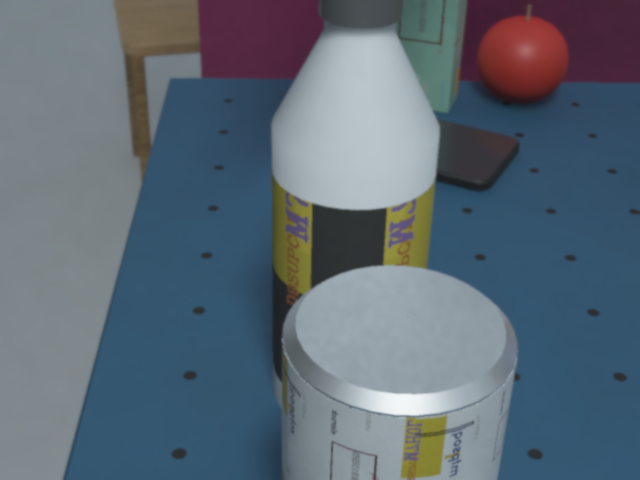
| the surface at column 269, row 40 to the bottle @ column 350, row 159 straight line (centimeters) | 75.4 |
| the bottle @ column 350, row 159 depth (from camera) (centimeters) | 35.6 |
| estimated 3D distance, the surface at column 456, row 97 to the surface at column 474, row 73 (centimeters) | 40.5 |
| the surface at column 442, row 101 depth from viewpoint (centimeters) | 69.5 |
